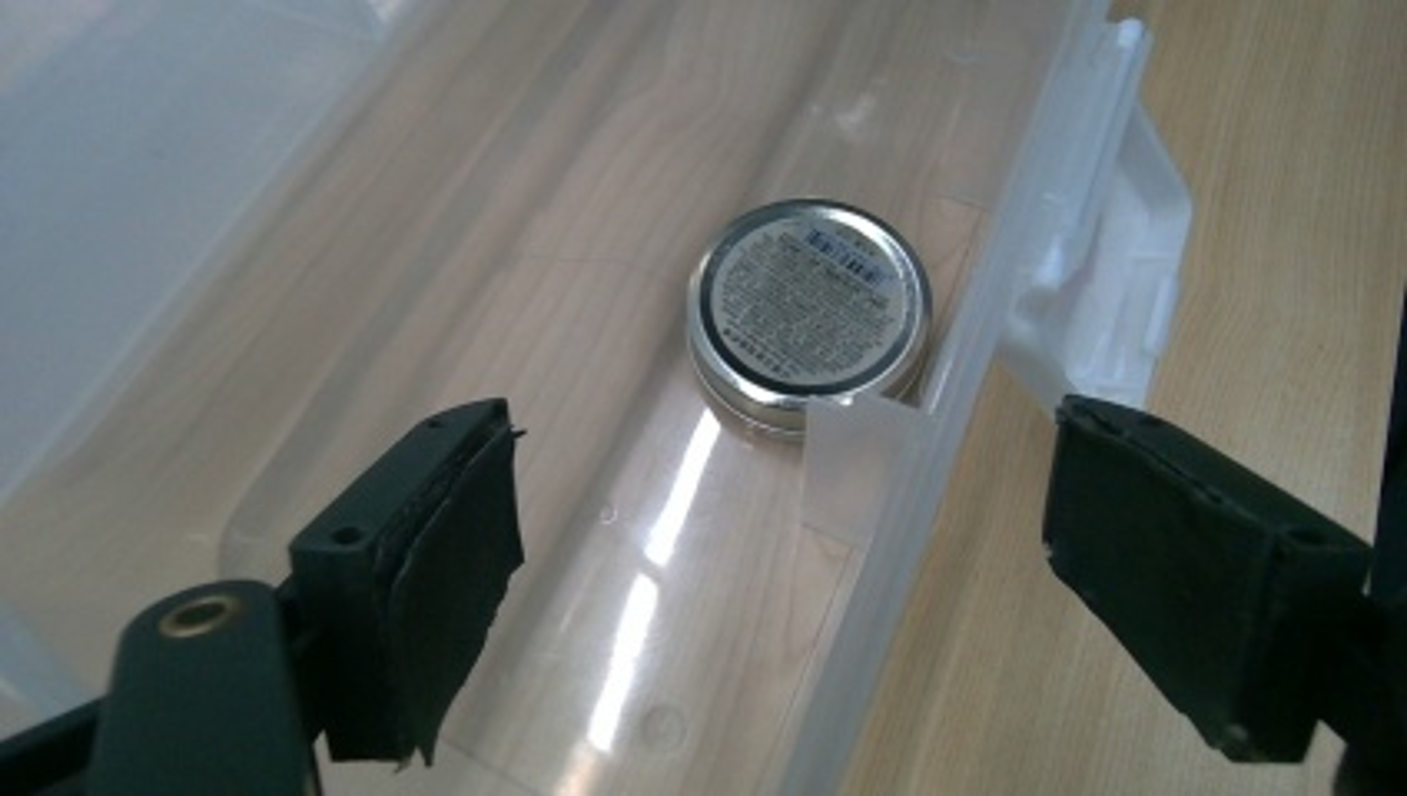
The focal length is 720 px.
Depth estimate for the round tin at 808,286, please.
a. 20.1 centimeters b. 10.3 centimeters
a
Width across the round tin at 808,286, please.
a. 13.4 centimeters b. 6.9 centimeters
b
